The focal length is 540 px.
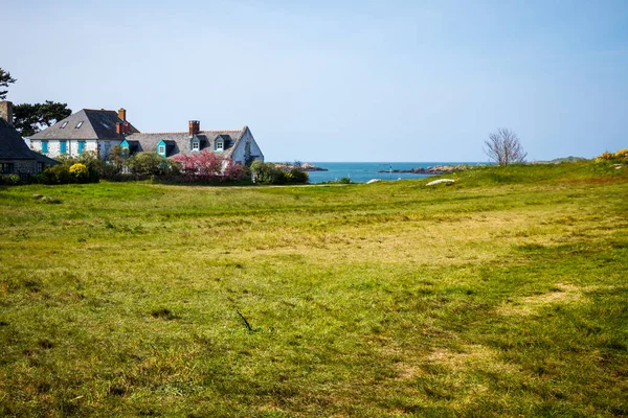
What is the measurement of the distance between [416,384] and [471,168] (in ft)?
150

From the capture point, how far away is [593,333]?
27.7 ft

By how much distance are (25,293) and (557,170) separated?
40425 mm

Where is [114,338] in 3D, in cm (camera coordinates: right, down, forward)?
(-307, 199, 827)

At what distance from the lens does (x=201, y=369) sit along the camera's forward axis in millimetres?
7141

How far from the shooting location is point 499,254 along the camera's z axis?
15148 millimetres

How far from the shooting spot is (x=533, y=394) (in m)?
6.47

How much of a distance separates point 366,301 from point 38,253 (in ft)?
34.5

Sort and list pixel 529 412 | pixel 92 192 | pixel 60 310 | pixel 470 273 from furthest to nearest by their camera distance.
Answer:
pixel 92 192 > pixel 470 273 > pixel 60 310 > pixel 529 412

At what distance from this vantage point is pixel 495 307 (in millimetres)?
10094

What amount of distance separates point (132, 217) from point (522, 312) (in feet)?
67.6

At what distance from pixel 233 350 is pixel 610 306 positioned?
21.9 ft

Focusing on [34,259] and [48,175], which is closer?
[34,259]

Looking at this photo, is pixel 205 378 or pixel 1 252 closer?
pixel 205 378

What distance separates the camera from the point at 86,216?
25766 mm

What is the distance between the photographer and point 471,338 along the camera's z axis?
8.55 metres

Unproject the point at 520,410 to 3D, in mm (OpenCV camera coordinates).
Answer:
(2353, 2294, 6113)

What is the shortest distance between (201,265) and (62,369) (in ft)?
23.3

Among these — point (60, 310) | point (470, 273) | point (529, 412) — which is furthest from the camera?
point (470, 273)

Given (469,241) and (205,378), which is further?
(469,241)

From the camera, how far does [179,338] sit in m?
8.37

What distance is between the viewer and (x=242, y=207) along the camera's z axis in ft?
103

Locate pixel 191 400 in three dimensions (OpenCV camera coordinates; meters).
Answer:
(-1.43, 2.24, 6.26)
